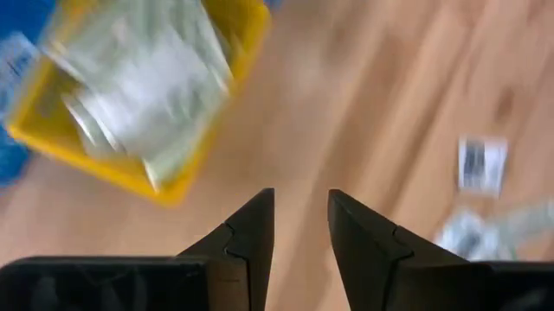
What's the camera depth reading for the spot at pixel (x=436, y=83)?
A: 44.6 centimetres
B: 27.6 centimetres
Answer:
B
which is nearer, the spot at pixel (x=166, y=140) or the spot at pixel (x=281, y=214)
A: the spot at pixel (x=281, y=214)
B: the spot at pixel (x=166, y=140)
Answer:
B
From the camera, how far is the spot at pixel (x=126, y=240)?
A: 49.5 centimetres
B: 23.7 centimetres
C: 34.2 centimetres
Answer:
B
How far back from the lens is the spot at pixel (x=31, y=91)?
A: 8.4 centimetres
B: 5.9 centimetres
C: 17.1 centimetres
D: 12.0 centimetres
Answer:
C
